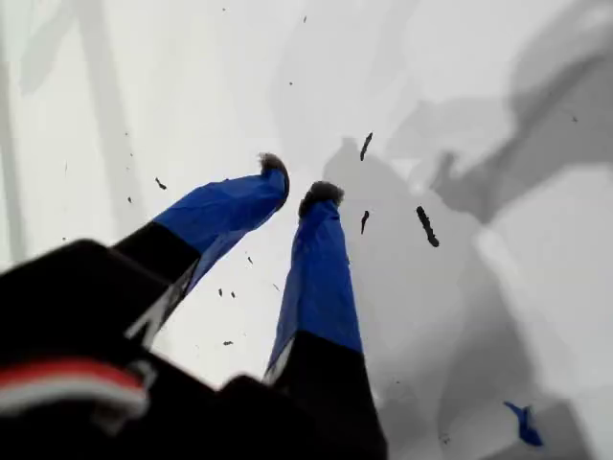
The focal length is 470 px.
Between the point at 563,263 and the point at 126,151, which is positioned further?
the point at 126,151

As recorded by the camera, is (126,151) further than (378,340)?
Yes

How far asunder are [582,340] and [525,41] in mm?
89

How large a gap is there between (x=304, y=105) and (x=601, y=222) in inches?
4.26

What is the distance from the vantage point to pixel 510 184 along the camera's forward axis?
0.145 m

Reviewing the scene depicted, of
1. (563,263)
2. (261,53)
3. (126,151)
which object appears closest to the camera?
(563,263)

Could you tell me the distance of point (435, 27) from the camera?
151mm

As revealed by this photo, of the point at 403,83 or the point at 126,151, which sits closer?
the point at 403,83

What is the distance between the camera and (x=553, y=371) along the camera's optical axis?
5.71 inches

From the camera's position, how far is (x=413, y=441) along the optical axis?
17.7cm

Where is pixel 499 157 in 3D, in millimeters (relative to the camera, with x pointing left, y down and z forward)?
(-60, -23, 146)

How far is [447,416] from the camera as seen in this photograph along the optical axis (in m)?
0.168

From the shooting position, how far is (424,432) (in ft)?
0.572

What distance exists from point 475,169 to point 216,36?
12.6cm

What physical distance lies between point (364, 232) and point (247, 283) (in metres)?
0.066

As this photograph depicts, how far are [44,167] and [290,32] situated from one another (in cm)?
21.7

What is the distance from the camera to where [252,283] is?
0.213 meters

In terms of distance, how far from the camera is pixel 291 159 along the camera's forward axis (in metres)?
0.191

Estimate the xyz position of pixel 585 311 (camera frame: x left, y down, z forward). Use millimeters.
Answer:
(-82, 24, 138)

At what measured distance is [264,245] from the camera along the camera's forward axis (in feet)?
0.674

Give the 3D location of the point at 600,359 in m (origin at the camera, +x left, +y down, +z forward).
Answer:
(-0.086, 0.037, 0.137)

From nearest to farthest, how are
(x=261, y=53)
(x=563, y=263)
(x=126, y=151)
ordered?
(x=563, y=263) → (x=261, y=53) → (x=126, y=151)

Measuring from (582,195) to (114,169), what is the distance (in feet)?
0.750
